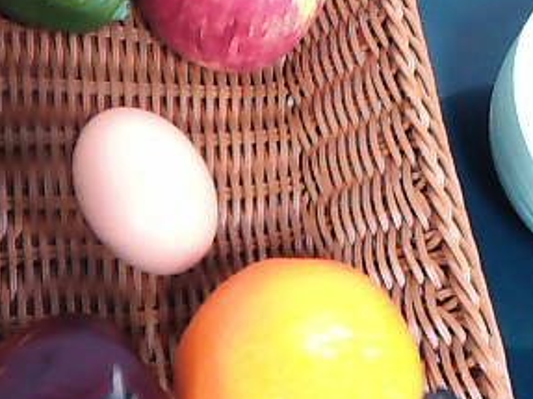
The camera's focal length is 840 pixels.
in the frame, does the orange at pixel (x=298, y=373) sit left or right of the egg? Answer: right
Using the egg as the anchor, which vertical direction in the image is the orange at pixel (x=298, y=373)? Answer up or down. Answer: down
Would the gripper, opening to 0.9 inches, be wide enough for the egg? Reply YES or NO. Answer: NO
